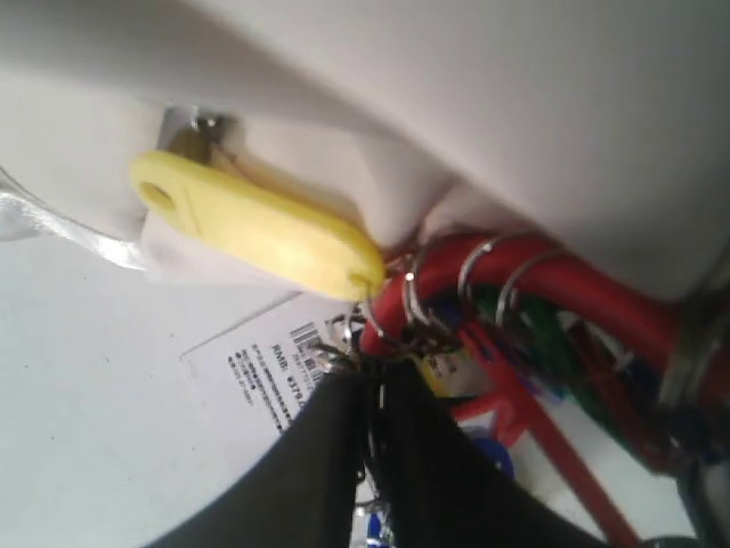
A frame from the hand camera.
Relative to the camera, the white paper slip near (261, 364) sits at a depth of 17.0 cm.
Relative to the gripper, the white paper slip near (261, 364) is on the left.
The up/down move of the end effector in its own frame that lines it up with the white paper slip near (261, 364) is 2.1 cm down.
